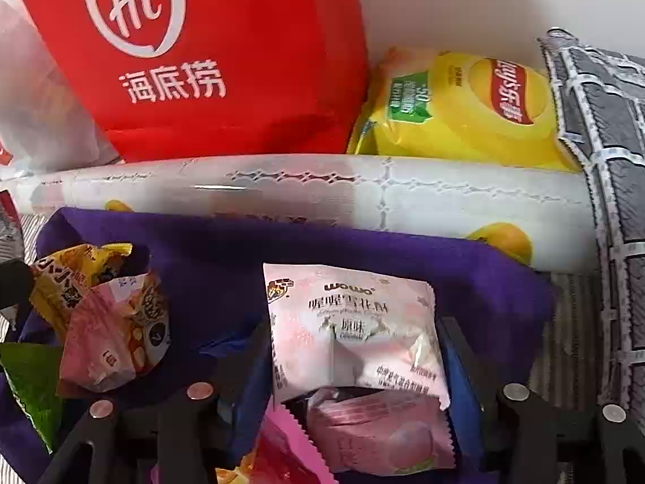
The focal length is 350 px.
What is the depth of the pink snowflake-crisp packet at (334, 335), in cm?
10.5
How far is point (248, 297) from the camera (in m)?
0.189
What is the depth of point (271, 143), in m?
0.214
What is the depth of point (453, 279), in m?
0.159
